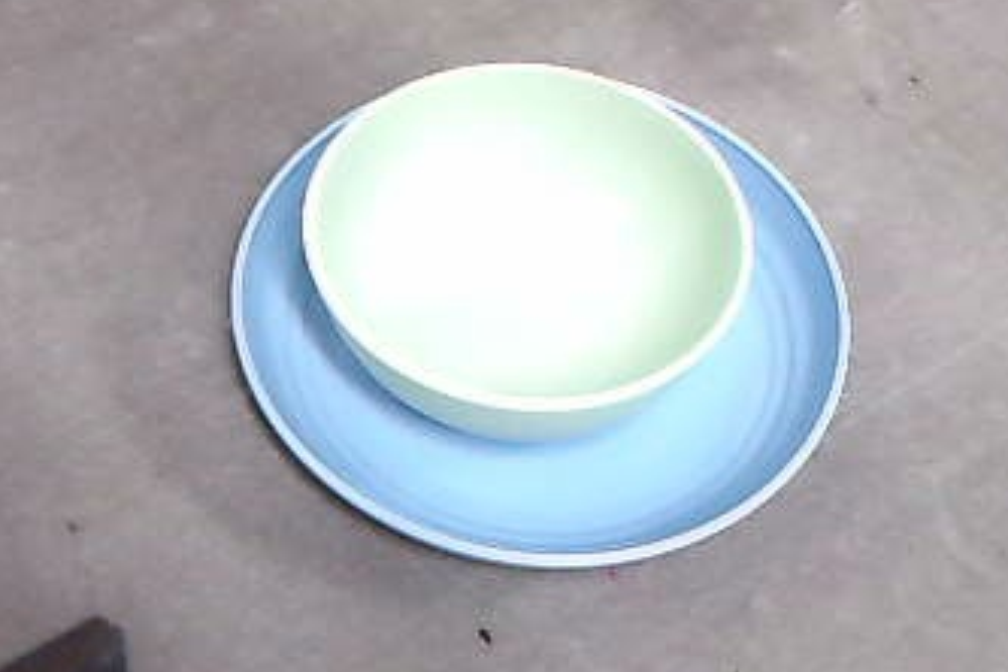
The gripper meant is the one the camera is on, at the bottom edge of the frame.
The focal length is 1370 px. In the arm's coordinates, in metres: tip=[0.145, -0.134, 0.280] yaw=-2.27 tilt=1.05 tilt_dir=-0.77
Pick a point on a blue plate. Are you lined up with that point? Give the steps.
Blue plate: at (770, 398)
Going straight down, the gripper lands: below the image
Error right in the image ~ 0.072 m
Error up in the image ~ 0.213 m
Image right, in the arm's axes = (cos(yaw), sin(yaw)) = (cos(-2.27), sin(-2.27)) = (-0.644, -0.765)
Image up, in the arm's axes = (-sin(yaw), cos(yaw)) = (0.765, -0.644)
Move = error right * image right + error up * image up = 0.072 * (-0.644, -0.765) + 0.213 * (0.765, -0.644) = (0.117, -0.192) m
Target = tip + move = (0.145, -0.134) + (0.117, -0.192) = (0.262, -0.326) m
Length of the move = sqrt(0.117**2 + (-0.192)**2) = 0.225 m
Lined up (within 0.02 m)? 0.225 >= 0.02, so no
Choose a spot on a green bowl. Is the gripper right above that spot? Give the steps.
Green bowl: at (528, 243)
Going straight down, the gripper lands: below the image
Error right in the image ~ -0.012 m
Error up in the image ~ 0.269 m
Image right, in the arm's axes = (cos(yaw), sin(yaw)) = (cos(-2.27), sin(-2.27)) = (-0.644, -0.765)
Image up, in the arm's axes = (-sin(yaw), cos(yaw)) = (0.765, -0.644)
Move = error right * image right + error up * image up = -0.012 * (-0.644, -0.765) + 0.269 * (0.765, -0.644) = (0.214, -0.164) m
Target = tip + move = (0.145, -0.134) + (0.214, -0.164) = (0.359, -0.298) m
Length of the move = sqrt(0.214**2 + (-0.164)**2) = 0.270 m
Lined up (within 0.02 m)? 0.270 >= 0.02, so no
